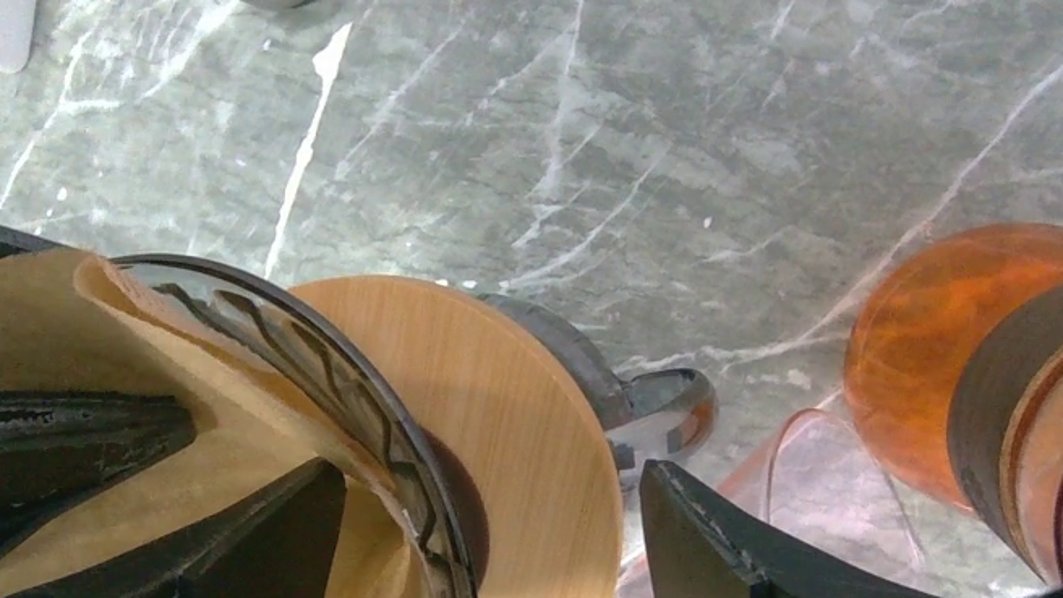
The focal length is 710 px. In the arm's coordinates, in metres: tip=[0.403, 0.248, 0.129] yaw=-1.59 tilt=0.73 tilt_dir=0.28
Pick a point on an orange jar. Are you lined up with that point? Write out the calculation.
Orange jar: pixel (1026, 389)
Where the gripper would land if lowered straight down: (503, 462)
Offset right in the image ≈ 0.103 m
Offset up in the image ≈ 0.020 m
Image right, in the arm's axes = (cos(yaw), sin(yaw)) = (cos(-1.59), sin(-1.59)) = (-0.019, -1.000)
Image up, in the arm's axes = (-sin(yaw), cos(yaw)) = (1.000, -0.019)
Move = offset right × image right + offset up × image up = 0.103 × (-0.019, -1.000) + 0.020 × (1.000, -0.019) = (0.018, -0.103) m
Target = tip + move = (0.403, 0.248) + (0.018, -0.103) = (0.421, 0.145) m
Distance to move = √(0.018² + (-0.103)²) = 0.105 m
Lined up (within 0.02 m)? 0.105 ≥ 0.02, so no
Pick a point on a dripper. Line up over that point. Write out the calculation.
Dripper: pixel (345, 396)
Where the gripper would land if lowered straight down: (503, 462)
Offset right in the image ≈ -0.007 m
Offset up in the image ≈ 0.025 m
Image right, in the arm's axes = (cos(yaw), sin(yaw)) = (cos(-1.59), sin(-1.59)) = (-0.019, -1.000)
Image up, in the arm's axes = (-sin(yaw), cos(yaw)) = (1.000, -0.019)
Move = offset right × image right + offset up × image up = -0.007 × (-0.019, -1.000) + 0.025 × (1.000, -0.019) = (0.025, 0.007) m
Target = tip + move = (0.403, 0.248) + (0.025, 0.007) = (0.428, 0.255) m
Distance to move = √(0.025² + 0.007²) = 0.026 m
Already lined up (within 0.02 m)? 0.026 ≥ 0.02, so no
